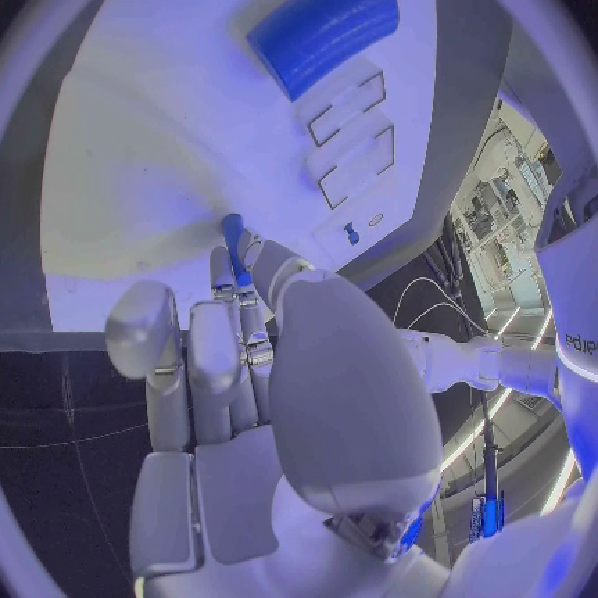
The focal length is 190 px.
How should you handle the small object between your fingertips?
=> Keep a gentle but steady pinch on it so that it doesn't slip or tilt.
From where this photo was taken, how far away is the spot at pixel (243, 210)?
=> around 143 mm
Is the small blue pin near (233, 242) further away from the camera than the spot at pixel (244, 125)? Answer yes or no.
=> yes
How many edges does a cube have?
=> Twelve
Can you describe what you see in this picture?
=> A pale robot hand holds a small blue object over a white table with black markings and a larger curved blue object, with cluttered equipment in the background.
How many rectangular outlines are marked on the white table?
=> Two
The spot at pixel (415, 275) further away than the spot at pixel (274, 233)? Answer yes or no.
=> yes
